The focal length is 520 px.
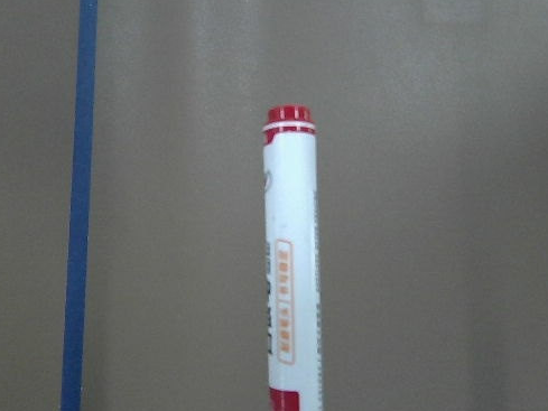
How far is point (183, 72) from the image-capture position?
0.32 metres

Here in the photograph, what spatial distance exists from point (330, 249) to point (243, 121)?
0.10 metres

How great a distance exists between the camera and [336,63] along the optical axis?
0.34 metres

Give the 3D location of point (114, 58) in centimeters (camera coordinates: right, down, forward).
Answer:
(-9.7, -9.0, 31.6)

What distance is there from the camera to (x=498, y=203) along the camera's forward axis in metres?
0.34

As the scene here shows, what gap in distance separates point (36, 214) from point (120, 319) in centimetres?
7.7

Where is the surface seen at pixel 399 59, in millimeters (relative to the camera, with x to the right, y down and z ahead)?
(84, -97, 350)

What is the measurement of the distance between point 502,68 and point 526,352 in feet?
0.62

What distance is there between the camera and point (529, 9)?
374mm

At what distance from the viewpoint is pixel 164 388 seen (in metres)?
0.29

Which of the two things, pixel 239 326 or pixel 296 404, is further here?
pixel 239 326

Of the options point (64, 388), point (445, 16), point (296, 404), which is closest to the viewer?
point (296, 404)

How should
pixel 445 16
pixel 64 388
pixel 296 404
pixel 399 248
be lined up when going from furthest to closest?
1. pixel 445 16
2. pixel 399 248
3. pixel 64 388
4. pixel 296 404

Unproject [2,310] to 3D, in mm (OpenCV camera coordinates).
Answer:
(-149, 58, 281)

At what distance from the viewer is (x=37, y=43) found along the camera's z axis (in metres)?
0.31

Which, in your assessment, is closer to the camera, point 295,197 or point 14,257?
point 295,197

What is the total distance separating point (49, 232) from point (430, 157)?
23.9cm

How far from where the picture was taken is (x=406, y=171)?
13.32 inches

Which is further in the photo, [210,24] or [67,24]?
[210,24]

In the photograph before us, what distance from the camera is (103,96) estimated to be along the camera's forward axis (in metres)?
0.31

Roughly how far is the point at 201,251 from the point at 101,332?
0.237 ft

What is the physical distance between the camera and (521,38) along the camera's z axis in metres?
0.37

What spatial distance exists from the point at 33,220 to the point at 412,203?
230 mm
